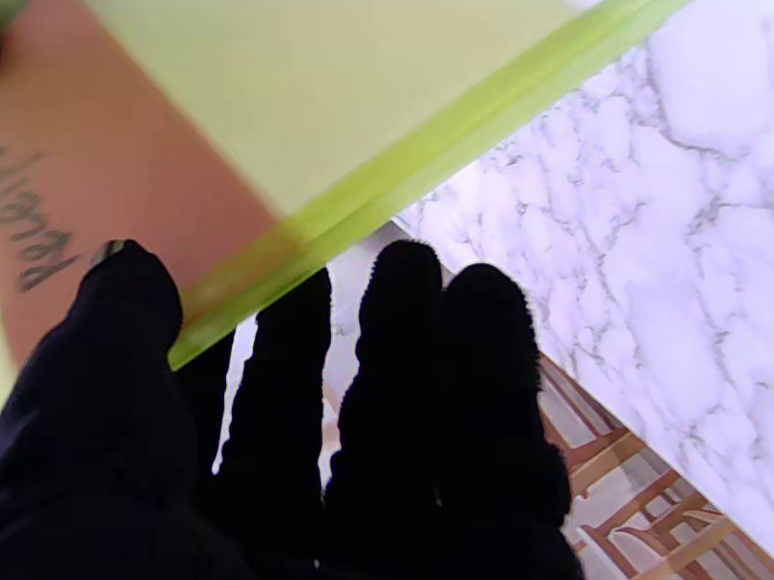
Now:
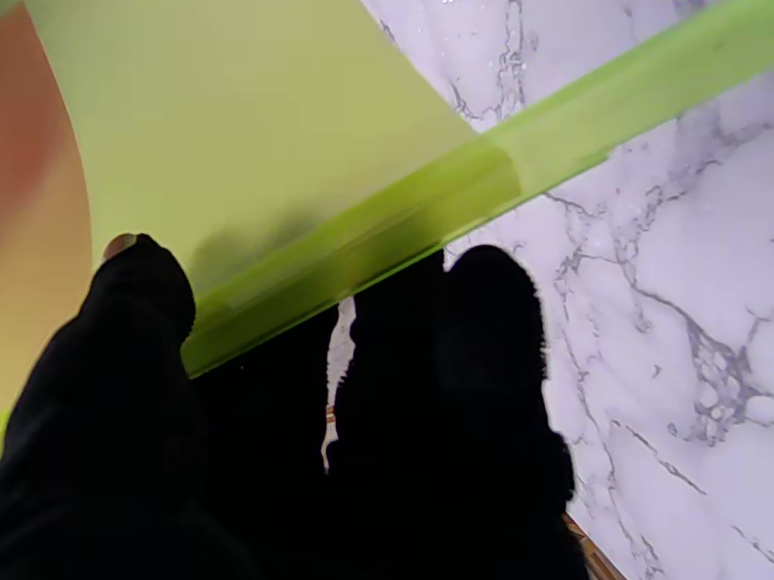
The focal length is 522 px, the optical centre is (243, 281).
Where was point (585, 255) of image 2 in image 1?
[725, 203]
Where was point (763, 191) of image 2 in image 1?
out of view
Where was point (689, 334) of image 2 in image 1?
out of view
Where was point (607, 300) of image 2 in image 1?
[752, 249]
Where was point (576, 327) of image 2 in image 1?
[714, 284]
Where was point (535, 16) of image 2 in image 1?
out of view
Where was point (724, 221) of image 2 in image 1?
out of view
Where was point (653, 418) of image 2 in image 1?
out of view
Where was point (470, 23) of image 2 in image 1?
out of view
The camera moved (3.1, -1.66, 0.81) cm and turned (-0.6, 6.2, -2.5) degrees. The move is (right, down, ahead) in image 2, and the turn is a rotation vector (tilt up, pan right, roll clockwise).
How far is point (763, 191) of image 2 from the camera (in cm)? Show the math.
In image 1: out of view, so can't triangulate
Depth by eye: about 16.6 cm
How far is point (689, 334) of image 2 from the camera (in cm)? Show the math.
In image 1: out of view, so can't triangulate
Depth by eye: about 21.7 cm
